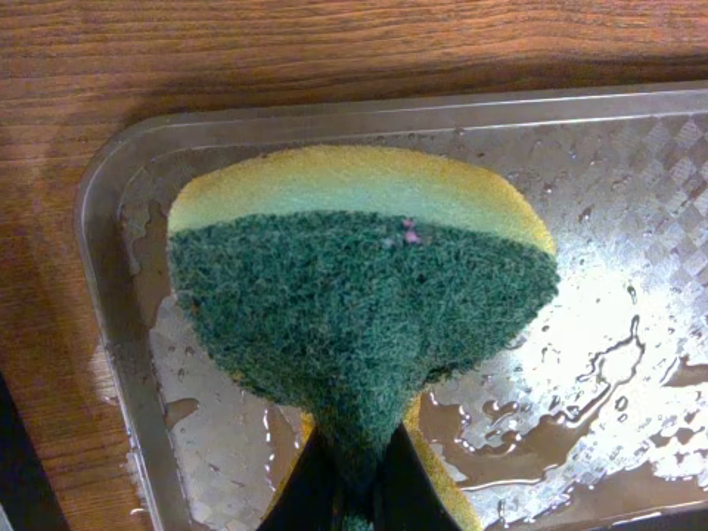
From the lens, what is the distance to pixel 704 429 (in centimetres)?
30.5

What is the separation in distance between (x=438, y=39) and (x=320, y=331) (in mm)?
182

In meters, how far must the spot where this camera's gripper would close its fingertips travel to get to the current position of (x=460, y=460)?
0.219

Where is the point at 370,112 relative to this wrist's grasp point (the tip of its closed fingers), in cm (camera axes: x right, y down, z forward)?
(0.6, -10.3, 12.1)

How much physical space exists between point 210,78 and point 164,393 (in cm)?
15.6

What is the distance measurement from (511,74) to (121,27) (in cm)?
17.0

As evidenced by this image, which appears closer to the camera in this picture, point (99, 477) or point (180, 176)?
point (180, 176)

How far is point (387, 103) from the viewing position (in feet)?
0.707

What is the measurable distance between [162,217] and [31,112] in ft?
0.218

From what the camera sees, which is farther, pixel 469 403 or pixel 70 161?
pixel 469 403

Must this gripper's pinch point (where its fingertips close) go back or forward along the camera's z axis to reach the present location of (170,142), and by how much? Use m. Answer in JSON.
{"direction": "forward", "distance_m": 0.114}

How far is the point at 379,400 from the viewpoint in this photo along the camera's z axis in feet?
0.249

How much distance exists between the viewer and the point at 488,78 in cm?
22.0

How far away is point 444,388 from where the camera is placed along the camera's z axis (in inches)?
10.60

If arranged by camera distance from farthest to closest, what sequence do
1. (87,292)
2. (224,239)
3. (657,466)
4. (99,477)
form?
(657,466) > (99,477) > (87,292) > (224,239)

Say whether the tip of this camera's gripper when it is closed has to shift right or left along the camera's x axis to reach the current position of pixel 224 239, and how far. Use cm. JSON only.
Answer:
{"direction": "left", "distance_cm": 2.0}

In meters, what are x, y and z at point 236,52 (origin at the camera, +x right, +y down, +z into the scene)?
(-0.050, -0.091, 0.204)

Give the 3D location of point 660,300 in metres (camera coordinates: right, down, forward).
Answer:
(0.175, 0.020, 0.268)

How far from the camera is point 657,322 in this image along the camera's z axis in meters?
0.272

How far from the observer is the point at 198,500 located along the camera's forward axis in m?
0.272

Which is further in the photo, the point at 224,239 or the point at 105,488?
the point at 105,488

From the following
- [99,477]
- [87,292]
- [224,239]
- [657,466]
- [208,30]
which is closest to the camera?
[224,239]

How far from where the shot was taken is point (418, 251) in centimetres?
7.0

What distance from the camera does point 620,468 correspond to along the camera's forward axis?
30.5cm

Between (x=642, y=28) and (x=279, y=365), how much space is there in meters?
0.243

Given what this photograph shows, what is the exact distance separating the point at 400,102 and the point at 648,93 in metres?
0.123

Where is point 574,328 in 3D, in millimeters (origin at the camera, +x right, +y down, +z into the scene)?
(125, 35, 267)
